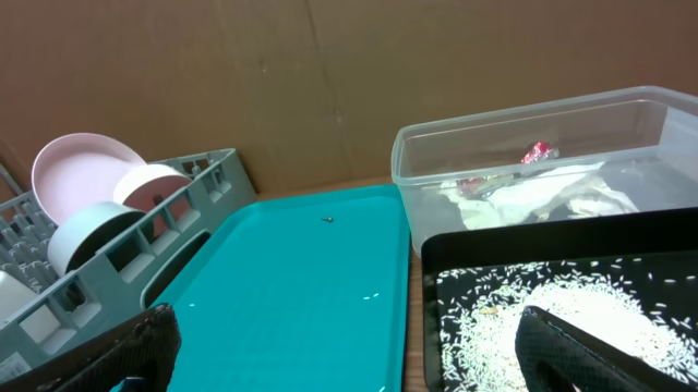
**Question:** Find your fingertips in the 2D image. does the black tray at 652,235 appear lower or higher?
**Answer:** higher

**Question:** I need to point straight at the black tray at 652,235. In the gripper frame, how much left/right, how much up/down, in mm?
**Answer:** 279 mm to the right, 96 mm down

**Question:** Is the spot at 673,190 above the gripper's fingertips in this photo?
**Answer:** yes

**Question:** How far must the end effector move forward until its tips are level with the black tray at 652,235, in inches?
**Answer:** 8.1 in

